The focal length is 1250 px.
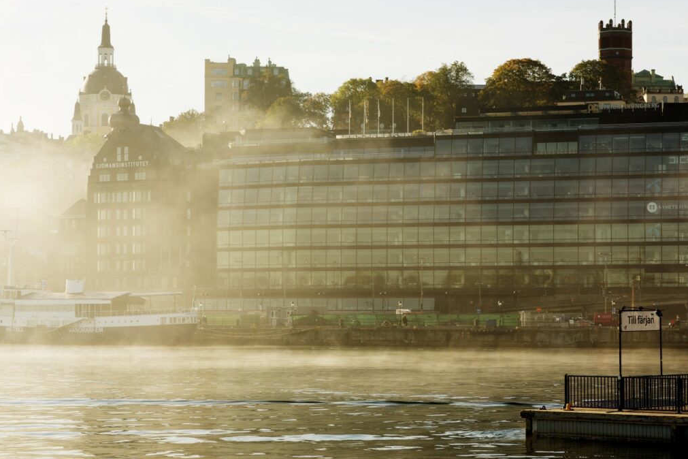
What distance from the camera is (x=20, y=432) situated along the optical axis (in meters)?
59.8

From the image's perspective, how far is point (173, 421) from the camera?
65599 mm

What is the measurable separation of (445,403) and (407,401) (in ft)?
9.23

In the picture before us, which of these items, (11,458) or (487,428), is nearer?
(11,458)

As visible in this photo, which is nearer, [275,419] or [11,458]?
[11,458]

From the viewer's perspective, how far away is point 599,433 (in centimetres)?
5164

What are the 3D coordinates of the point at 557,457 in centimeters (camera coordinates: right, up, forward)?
(830, -889, 4843)

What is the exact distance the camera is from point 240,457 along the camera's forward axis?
165 ft

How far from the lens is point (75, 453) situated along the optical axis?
52.1 meters

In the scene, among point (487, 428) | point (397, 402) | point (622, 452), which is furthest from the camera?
point (397, 402)

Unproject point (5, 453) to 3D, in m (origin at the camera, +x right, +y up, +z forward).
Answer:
(-14.00, -9.26, 51.84)

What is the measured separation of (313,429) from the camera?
60796 mm

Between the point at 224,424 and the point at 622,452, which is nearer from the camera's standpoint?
the point at 622,452

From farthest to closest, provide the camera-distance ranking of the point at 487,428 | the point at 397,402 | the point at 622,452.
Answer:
1. the point at 397,402
2. the point at 487,428
3. the point at 622,452

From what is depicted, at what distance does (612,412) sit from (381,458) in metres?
10.1

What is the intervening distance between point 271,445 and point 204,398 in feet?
83.8

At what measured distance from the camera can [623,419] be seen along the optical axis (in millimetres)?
51133

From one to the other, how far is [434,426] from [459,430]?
6.99ft

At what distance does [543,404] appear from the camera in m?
70.4

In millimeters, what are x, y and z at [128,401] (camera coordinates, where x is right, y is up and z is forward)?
(-13474, -10737, 78104)

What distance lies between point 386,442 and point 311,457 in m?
5.77

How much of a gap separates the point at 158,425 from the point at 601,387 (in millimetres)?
22212

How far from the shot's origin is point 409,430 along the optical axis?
59.5m
